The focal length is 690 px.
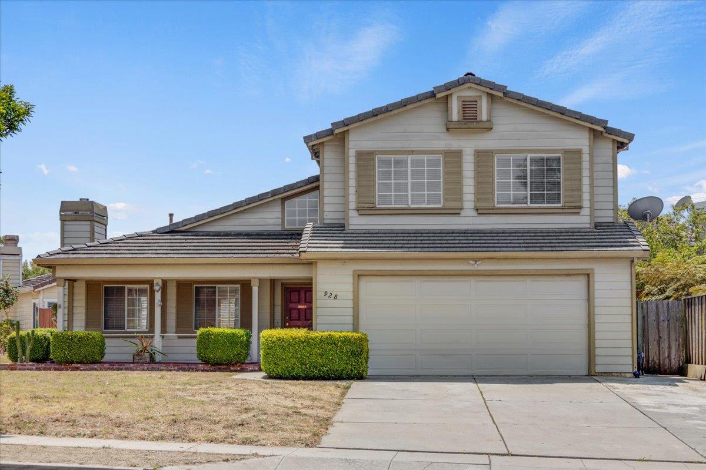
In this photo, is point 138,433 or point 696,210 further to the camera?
point 696,210

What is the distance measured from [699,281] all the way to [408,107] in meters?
9.11

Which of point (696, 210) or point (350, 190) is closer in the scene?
point (350, 190)

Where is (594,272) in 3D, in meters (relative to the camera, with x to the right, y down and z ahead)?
(5.21, 0.81, 14.98)

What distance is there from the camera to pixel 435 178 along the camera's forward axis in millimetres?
15797

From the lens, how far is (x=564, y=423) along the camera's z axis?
393 inches

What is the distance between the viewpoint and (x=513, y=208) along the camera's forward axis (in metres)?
15.7

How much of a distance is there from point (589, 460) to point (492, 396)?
4.26 metres

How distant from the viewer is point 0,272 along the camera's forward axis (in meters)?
25.8

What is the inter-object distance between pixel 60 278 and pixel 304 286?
589 centimetres

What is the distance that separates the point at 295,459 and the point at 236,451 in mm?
732

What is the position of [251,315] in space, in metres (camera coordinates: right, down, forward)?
(-2.60, 2.08, 17.83)

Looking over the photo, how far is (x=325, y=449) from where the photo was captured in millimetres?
8305

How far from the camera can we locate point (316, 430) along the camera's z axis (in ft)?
30.2

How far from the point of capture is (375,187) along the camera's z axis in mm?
15805

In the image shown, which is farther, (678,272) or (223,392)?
(678,272)

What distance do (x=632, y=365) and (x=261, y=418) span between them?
29.4 ft

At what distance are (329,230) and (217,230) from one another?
12.7 feet

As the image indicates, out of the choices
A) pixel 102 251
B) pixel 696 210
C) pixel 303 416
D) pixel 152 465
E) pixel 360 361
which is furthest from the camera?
pixel 696 210

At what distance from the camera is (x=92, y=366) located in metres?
15.9

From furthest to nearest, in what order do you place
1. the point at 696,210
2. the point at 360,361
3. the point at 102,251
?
the point at 696,210 → the point at 102,251 → the point at 360,361

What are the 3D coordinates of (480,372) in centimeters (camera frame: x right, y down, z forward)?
(278, 301, 1518)

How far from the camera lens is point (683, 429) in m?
9.66
